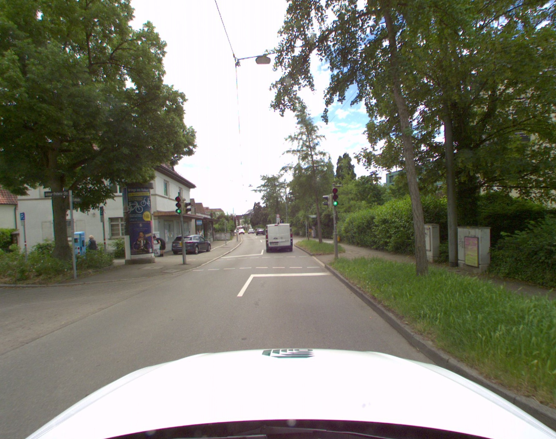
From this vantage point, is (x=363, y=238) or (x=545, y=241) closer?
(x=545, y=241)

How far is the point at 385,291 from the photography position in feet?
19.6

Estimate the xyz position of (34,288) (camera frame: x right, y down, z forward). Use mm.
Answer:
(-7587, 2126, 9738)

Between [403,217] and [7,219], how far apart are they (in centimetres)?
3997

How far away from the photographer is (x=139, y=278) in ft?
36.4

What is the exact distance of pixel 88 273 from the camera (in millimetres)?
11655

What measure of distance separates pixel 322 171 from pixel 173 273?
1233 cm

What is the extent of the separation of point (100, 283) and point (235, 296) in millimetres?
5622

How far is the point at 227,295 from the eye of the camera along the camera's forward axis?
735 cm

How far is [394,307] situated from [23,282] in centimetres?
1154

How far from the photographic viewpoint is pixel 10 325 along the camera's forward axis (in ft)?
19.0

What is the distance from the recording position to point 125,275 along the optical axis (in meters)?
11.5

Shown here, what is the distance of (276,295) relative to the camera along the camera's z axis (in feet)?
23.8

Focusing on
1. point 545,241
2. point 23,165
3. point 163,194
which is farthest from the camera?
point 163,194

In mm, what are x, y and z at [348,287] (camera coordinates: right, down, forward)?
(1848, 1745, 7959)

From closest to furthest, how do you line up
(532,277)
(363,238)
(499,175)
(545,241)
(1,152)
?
(545,241) < (532,277) < (499,175) < (1,152) < (363,238)

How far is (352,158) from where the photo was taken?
1078 centimetres

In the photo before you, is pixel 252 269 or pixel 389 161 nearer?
pixel 389 161

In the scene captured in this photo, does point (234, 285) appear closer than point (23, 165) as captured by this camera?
Yes

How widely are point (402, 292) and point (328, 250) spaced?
12.2m

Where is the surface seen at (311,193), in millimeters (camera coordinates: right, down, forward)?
(2323, -1738, 20975)

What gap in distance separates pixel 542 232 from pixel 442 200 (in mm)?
5465

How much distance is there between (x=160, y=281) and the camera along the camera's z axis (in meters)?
10.4
